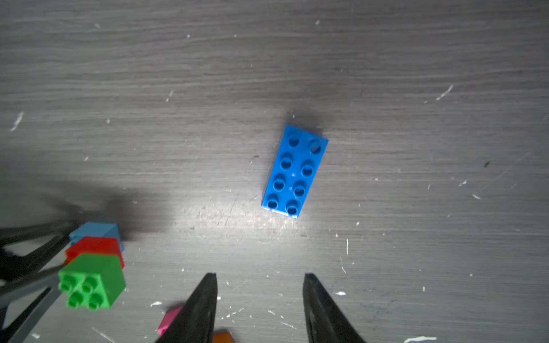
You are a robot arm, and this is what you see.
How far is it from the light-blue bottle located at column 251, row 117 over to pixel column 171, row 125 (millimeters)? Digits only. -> not visible
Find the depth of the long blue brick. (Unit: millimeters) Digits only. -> 140
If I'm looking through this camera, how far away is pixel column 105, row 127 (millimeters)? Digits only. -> 162
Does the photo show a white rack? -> no
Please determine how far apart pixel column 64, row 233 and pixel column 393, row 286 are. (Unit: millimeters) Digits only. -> 318
